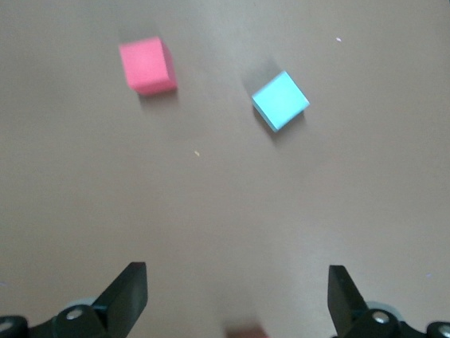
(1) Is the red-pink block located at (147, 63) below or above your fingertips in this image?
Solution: Above.
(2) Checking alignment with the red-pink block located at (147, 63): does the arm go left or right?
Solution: Left.
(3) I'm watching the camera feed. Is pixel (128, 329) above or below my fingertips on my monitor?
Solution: Below.
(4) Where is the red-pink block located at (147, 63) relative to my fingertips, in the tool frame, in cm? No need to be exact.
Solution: 15cm to the left, 18cm up, 29cm forward.
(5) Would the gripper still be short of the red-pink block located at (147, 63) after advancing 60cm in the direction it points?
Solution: No.
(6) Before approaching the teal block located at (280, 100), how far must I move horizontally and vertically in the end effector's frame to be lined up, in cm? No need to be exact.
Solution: 4cm to the right, 13cm up.
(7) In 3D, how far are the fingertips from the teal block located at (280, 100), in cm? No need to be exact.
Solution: Around 32cm.
